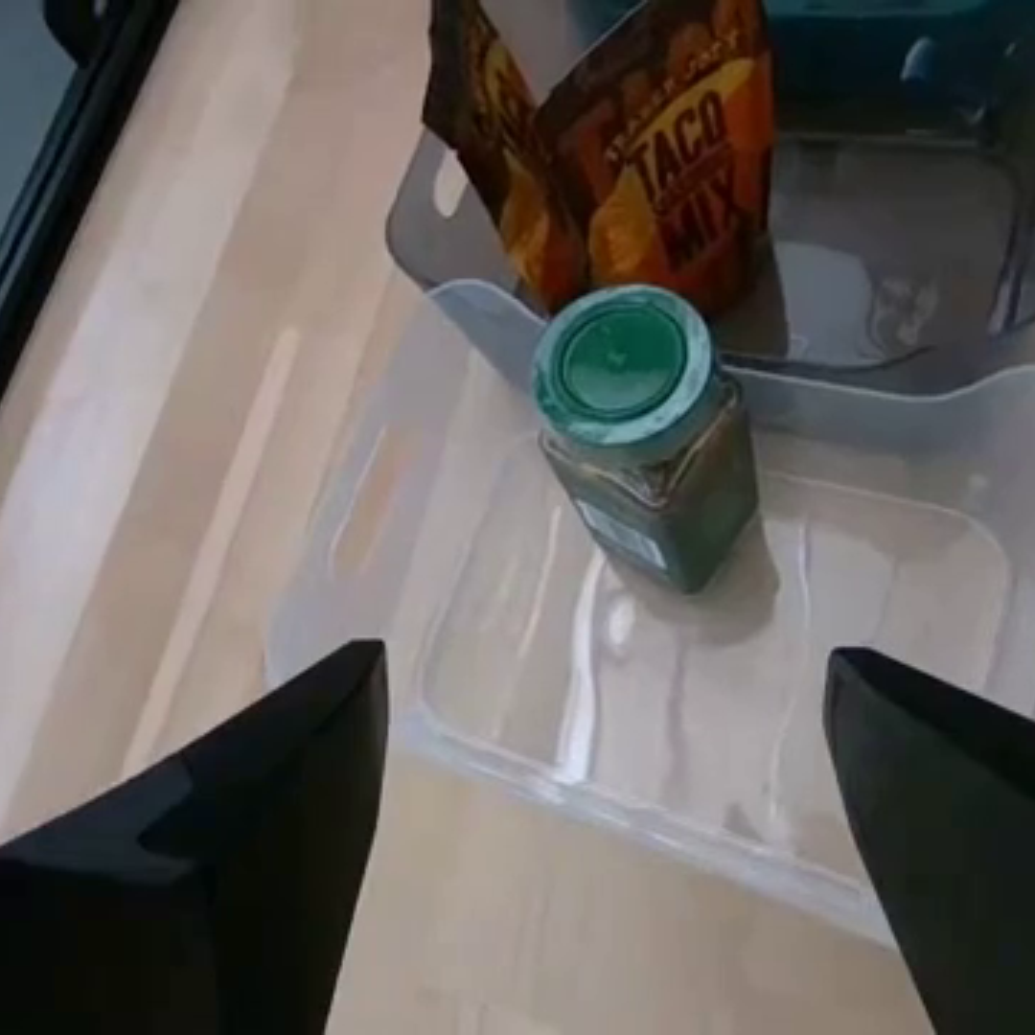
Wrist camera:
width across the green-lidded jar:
5.1 cm.
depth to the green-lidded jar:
22.0 cm.
